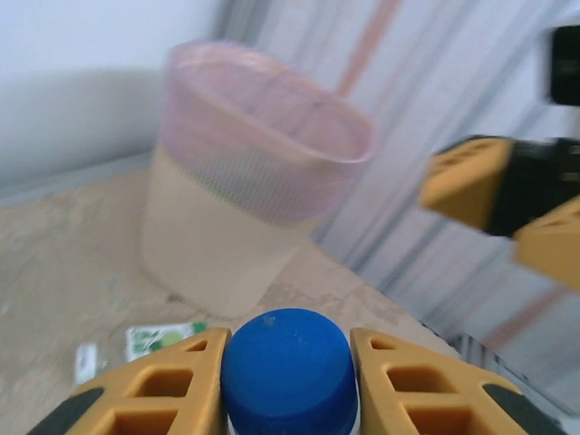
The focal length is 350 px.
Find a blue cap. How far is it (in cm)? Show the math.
Location: (288, 382)
Edges: (222, 372), (353, 372)
Size in the image = 353 − 222 = 131 px
True size ≈ 2.8 cm
Depth = focal length × true size ÷ size in the image = 350 × 2.8 ÷ 131 = 7.5 cm
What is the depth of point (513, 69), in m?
0.55
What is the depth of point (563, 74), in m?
0.18
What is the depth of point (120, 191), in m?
0.62
